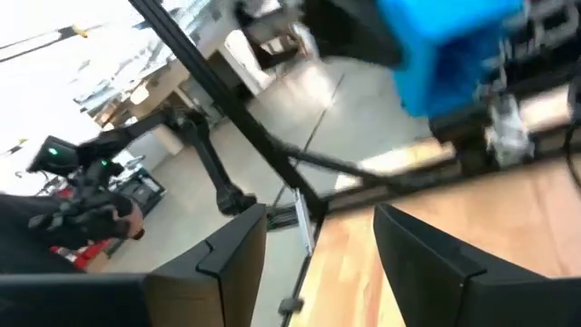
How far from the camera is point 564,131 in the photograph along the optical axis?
470 millimetres

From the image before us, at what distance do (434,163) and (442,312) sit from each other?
23.56 inches

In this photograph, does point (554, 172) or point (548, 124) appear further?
point (548, 124)

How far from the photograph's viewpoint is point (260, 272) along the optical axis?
3.68 inches

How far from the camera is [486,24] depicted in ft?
0.337

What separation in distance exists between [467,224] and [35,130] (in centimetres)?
480.1

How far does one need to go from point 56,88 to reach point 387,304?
4.736 m

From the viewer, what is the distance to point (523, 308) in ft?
0.148

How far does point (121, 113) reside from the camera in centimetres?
434.2

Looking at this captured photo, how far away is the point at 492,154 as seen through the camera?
0.513 m

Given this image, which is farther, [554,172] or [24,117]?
[24,117]

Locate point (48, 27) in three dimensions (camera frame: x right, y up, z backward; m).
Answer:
(-2.187, 1.246, -2.623)

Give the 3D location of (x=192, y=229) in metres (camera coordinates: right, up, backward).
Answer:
(-1.239, -0.786, -3.652)

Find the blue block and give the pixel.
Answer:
[445,49]

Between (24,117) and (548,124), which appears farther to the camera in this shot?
(24,117)

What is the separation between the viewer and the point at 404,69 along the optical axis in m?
0.133

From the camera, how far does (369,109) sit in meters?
3.223

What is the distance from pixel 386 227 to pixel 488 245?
430 mm
